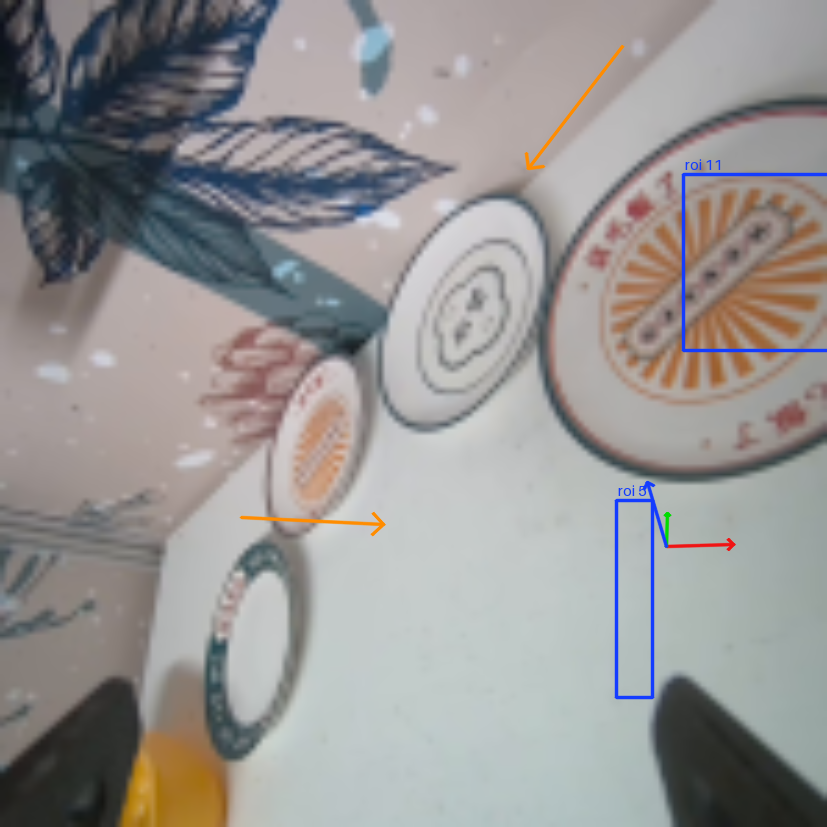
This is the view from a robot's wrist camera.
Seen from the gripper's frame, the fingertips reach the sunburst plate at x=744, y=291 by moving 0.169 meters right, 0.020 meters up and 0.182 meters forward.
